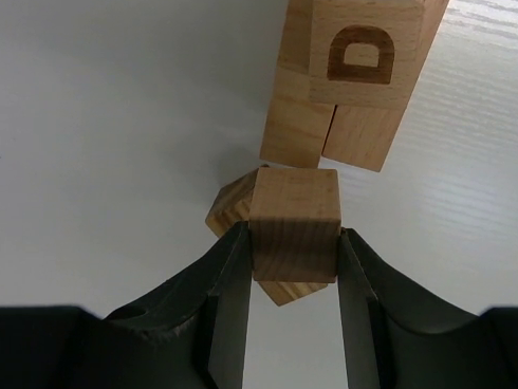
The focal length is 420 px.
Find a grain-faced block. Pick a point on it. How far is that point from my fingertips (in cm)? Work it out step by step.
Where the fingertips would meet: pixel (292, 233), depth ≈ 14.9 cm
Grain-faced block: pixel (383, 22), depth ≈ 11.2 cm
Forward = object depth − fingertip depth = 11.2 − 14.9 = -3.7 cm
Right of the fingertips ≈ 2.5 cm
Down from the fingertips ≈ -6.2 cm
Distance = √(forward² + right² + down²) = √((-3.7)² + 2.5² + (-6.2)²) = 7.6 cm
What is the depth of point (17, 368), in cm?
3.1
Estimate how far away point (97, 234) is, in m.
0.229
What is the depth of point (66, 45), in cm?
17.9
